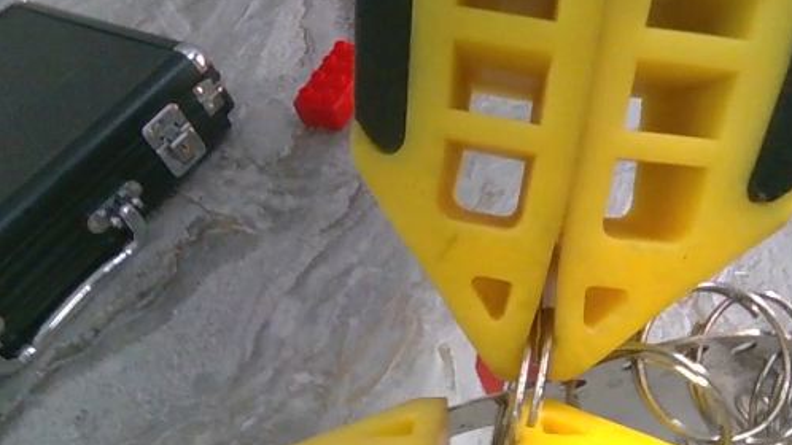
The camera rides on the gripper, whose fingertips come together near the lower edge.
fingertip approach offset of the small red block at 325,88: 0.326m
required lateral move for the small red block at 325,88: Left
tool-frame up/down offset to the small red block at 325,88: Down by 0.040m
